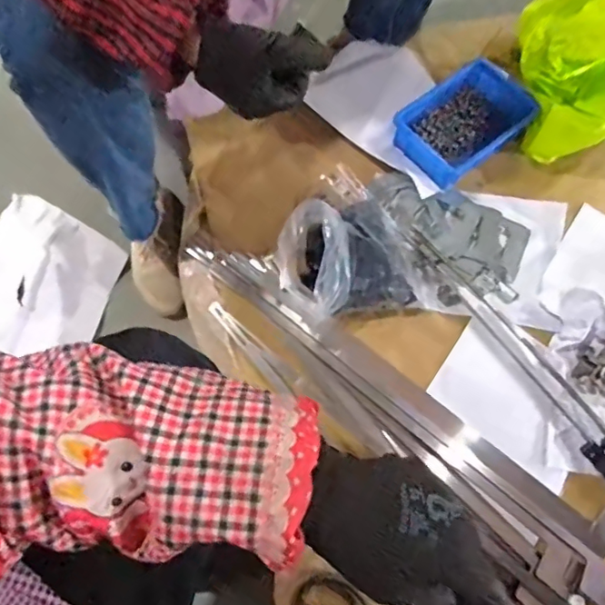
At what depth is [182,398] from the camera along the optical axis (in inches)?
11.45

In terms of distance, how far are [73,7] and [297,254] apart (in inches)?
15.62

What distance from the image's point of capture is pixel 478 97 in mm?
835

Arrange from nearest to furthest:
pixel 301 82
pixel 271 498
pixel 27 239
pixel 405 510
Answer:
pixel 271 498 → pixel 405 510 → pixel 301 82 → pixel 27 239

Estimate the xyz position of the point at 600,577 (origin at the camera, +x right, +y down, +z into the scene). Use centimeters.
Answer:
(36.0, 33.2, 64.0)

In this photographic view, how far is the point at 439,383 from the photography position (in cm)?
71.8

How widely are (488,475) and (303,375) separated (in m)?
0.277

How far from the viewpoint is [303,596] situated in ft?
2.074

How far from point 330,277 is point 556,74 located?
0.471 metres

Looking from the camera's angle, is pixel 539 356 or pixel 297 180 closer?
pixel 539 356

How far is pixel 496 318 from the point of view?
0.748 m

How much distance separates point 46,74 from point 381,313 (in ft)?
1.583

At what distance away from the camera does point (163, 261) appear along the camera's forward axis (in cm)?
80.6

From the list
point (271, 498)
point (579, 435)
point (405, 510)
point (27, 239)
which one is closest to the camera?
point (271, 498)

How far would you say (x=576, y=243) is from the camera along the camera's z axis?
0.799 meters

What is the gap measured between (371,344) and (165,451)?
50.5 centimetres

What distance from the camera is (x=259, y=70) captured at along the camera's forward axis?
43.2cm

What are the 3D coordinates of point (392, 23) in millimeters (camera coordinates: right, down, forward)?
(139, -430, 816)

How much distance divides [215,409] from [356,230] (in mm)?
451

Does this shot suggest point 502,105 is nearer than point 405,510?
No

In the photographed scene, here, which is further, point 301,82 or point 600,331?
point 600,331

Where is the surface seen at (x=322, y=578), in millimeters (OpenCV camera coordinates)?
(23, 332, 637)

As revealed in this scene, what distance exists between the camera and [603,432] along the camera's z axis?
703 mm
